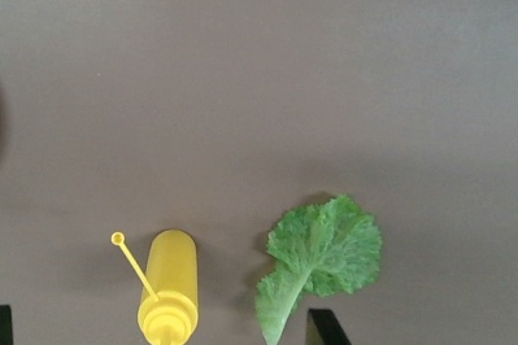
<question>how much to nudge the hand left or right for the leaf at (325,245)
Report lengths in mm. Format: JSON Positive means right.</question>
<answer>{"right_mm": 144}</answer>
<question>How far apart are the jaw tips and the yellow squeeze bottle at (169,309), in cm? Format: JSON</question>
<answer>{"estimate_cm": 23.1}</answer>
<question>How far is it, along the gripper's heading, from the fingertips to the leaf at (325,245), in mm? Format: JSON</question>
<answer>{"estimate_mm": 333}</answer>
